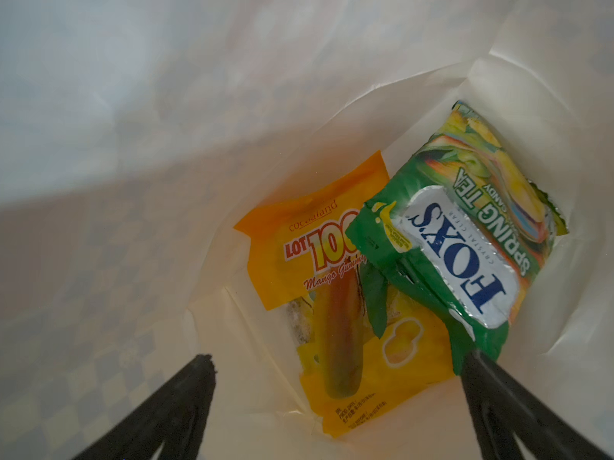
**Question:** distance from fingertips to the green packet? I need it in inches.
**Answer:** Something like 4.3 inches.

